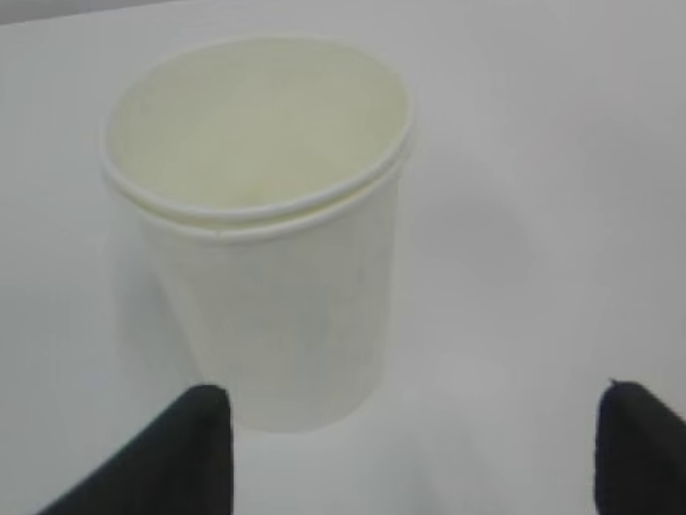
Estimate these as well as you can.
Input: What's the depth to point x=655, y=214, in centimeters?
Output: 27.9 centimeters
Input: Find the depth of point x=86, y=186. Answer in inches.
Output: 12.2 inches
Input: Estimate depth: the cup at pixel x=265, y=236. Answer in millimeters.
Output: 162 millimeters
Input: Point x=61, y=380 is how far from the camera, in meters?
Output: 0.243 meters
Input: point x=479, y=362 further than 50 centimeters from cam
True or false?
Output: false
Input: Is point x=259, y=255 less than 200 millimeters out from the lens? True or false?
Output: true
